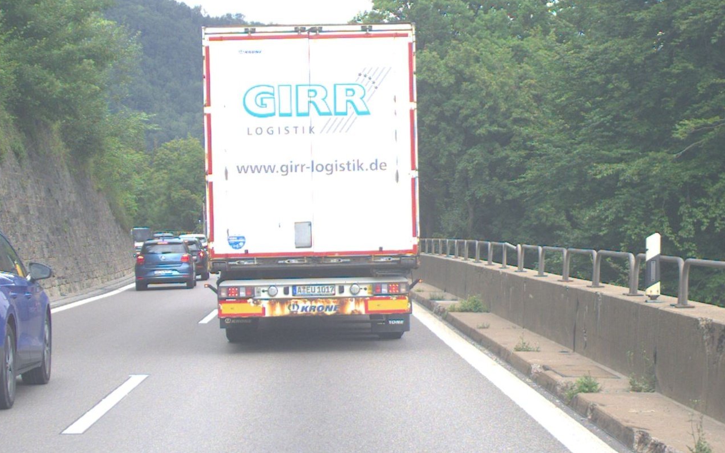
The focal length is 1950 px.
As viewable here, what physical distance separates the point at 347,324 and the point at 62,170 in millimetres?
30695

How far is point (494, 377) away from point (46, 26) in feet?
106

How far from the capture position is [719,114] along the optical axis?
64.5 meters

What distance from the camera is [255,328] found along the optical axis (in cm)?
2503

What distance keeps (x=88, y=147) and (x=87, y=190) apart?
2290 millimetres

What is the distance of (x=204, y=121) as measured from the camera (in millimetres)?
22739

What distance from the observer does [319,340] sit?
1024 inches

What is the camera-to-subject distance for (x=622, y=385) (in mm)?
17003

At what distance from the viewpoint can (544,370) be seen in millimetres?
19181

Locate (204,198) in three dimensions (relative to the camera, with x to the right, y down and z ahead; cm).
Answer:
(-183, -32, 2249)

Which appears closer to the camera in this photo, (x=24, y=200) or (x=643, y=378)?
(x=643, y=378)

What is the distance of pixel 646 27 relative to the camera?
191 ft

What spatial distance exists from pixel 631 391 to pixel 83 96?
119 feet

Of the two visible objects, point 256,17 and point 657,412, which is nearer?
point 657,412

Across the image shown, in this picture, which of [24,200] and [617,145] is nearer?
[24,200]

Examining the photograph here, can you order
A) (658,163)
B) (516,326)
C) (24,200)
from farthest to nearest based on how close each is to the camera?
(658,163)
(24,200)
(516,326)

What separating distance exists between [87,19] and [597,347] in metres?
32.3

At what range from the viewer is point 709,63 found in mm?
53869

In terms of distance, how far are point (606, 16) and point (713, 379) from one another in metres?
49.9

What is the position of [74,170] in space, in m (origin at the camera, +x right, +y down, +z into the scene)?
(-8.52, -1.64, 57.53)

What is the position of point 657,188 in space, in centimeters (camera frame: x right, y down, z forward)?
(836, -107, 5524)

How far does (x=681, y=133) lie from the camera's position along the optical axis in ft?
202

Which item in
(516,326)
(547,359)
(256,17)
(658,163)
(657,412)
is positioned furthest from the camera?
(658,163)
